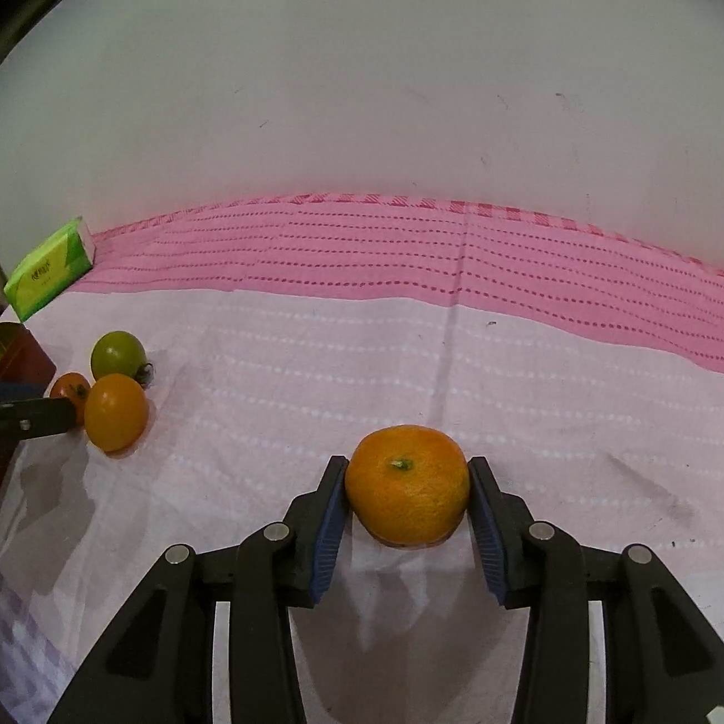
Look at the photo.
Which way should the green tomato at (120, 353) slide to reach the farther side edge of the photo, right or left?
Right.
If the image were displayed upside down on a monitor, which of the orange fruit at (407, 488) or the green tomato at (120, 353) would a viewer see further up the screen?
The orange fruit.
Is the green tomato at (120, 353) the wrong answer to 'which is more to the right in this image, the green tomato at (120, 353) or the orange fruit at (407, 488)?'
Yes.
